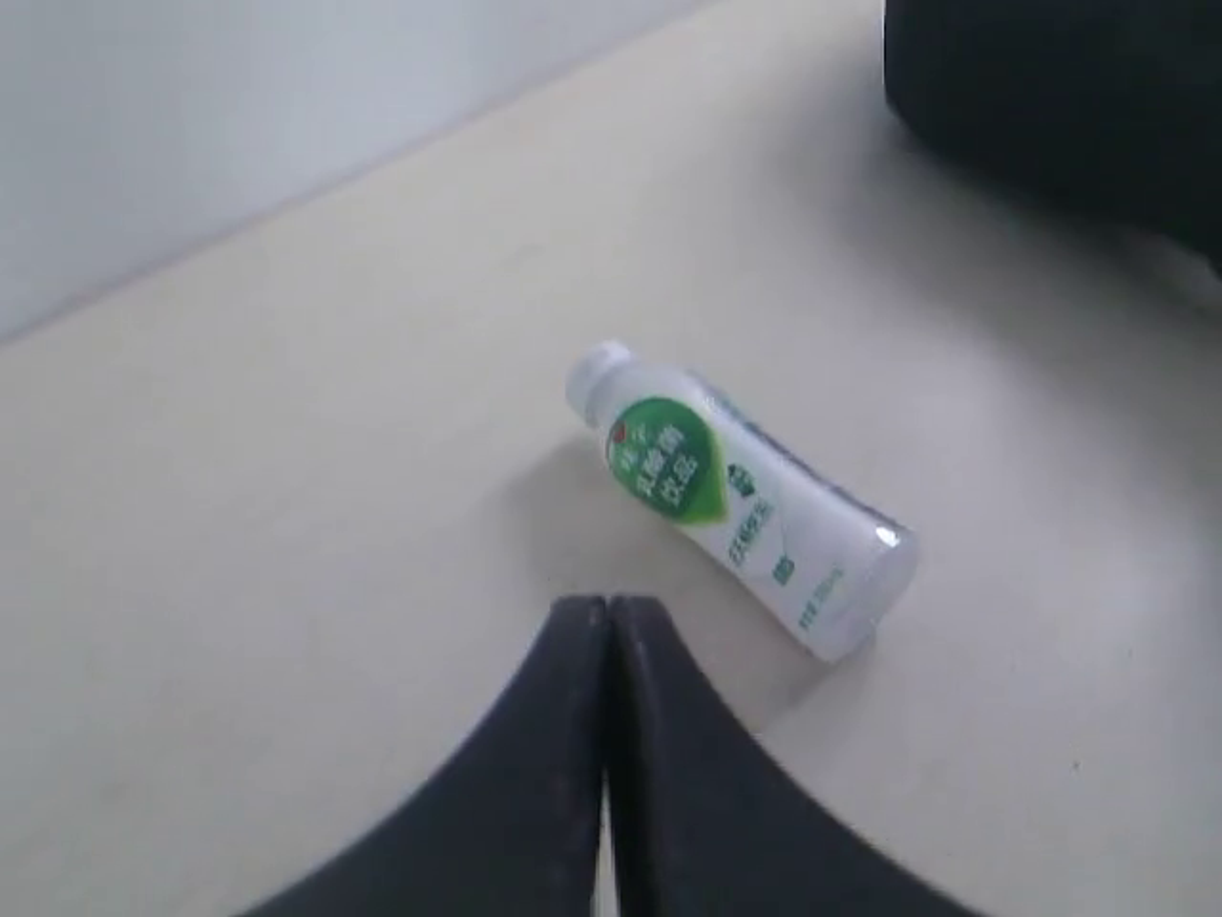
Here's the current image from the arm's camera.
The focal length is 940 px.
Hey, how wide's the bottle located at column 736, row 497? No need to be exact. Approximately 6 centimetres.
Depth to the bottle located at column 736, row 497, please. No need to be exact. Approximately 39 centimetres.
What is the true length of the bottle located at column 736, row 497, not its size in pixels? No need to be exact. Approximately 18 centimetres.
